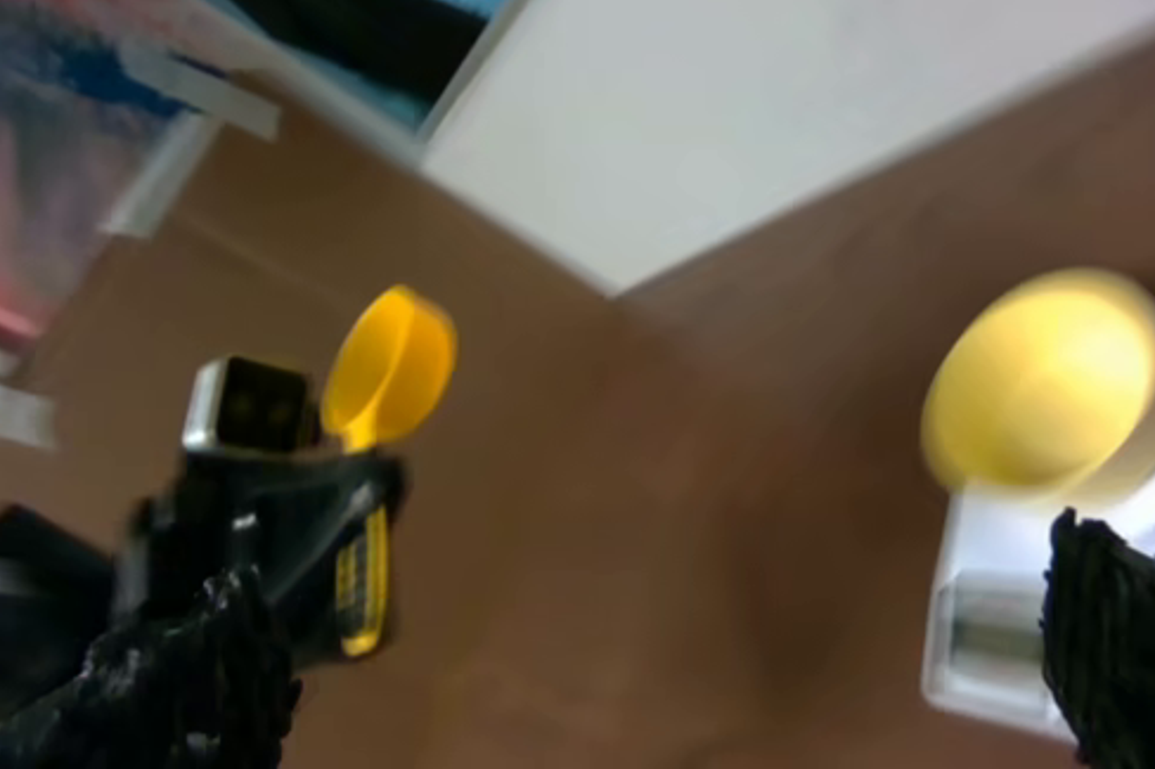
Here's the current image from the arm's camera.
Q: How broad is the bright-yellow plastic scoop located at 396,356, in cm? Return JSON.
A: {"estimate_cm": 7}
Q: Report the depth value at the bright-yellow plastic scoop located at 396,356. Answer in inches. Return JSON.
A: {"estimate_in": 12}
